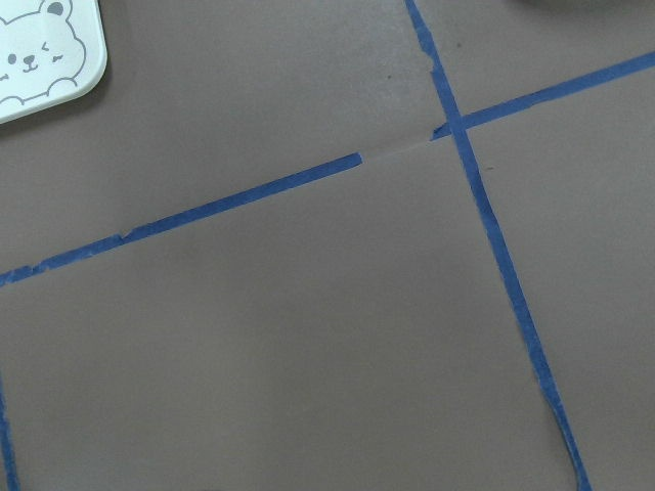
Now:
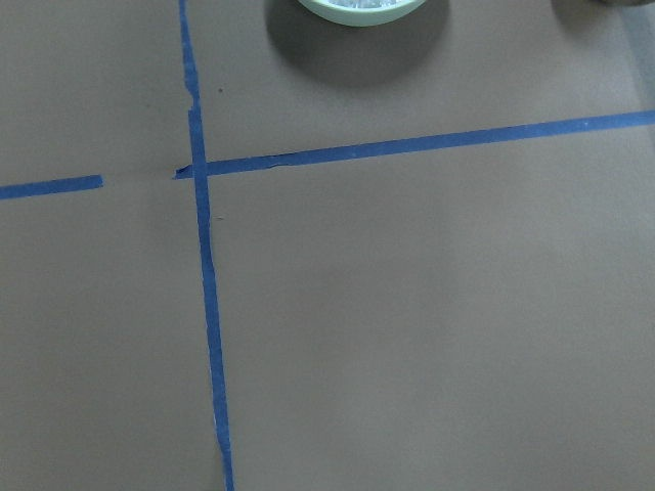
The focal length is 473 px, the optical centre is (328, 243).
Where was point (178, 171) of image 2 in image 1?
[435, 131]
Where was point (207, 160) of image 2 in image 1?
[461, 114]
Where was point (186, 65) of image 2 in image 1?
[418, 30]
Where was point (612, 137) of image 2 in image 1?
out of view
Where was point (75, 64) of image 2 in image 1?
[309, 55]
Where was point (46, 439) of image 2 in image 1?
[361, 425]
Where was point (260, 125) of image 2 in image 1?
[508, 68]
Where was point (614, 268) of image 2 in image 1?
out of view
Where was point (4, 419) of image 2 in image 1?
[314, 413]
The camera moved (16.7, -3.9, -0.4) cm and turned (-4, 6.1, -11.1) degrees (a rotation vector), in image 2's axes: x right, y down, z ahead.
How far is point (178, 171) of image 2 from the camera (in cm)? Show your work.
Same point in image 1: (435, 131)
Lens distortion: small
Corrected for the turn = (435, 131) rotated by (4, -6.1, 11.1) degrees = (407, 116)
Disparity in x = 407 - 178 = 229 px
Pixels from centre = 407 - 328 = 79 px
Depth = (focal length × move right - pixels from centre × move ahead) / disparity = (473 × 16.7 - 79 × (-0.4)) / 229 = (7899.1 - (-31.6)) / 229 = 7930.7 / 229 = 34.6 cm
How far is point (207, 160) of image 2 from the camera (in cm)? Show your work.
Same point in image 1: (461, 114)
Lens distortion: small
Corrected for the turn = (461, 114) rotated by (4, -6.1, 11.1) degrees = (435, 105)
Disparity in x = 435 - 207 = 228 px
Pixels from centre = 435 - 328 = 107 px
Depth = (focal length × move right - pixels from centre × move ahead) / disparity = (473 × 16.7 - 107 × (-0.4)) / 228 = (7899.1 - (-42.8)) / 228 = 7941.9 / 228 = 34.8 cm
